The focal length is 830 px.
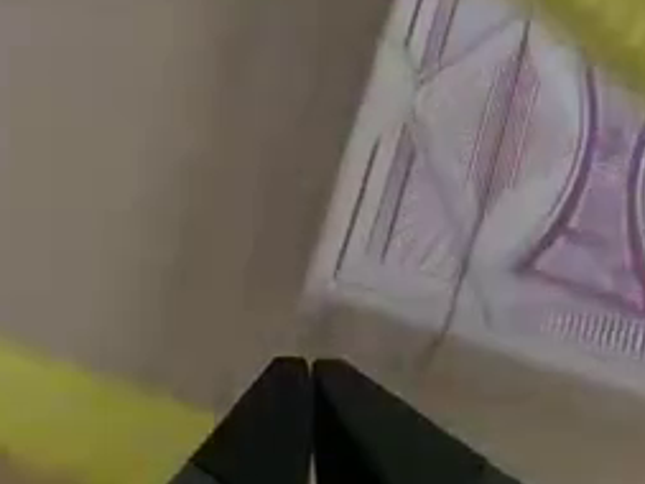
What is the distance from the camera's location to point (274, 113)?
15.3 cm

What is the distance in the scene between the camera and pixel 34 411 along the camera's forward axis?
13.0 centimetres

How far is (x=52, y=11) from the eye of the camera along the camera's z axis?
0.507ft

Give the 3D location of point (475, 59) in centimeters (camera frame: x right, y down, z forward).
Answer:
(2.7, -3.3, 15.2)

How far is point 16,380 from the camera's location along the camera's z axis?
13.1 cm

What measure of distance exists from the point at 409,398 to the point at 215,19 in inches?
3.13

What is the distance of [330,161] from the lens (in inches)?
5.94

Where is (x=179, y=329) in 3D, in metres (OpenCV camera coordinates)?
(-0.024, 0.015, 0.138)

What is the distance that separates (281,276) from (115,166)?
36 millimetres

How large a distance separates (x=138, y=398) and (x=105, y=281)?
2.1cm

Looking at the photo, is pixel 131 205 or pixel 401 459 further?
pixel 131 205

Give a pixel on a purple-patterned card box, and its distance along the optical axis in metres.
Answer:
(638, 238), 0.145 metres

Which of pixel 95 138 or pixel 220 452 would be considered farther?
pixel 95 138

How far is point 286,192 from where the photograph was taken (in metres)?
0.15

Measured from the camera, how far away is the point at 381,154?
144mm

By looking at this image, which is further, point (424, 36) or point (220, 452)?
point (424, 36)

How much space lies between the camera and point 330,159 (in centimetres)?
15.1

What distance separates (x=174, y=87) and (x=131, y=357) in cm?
5.1
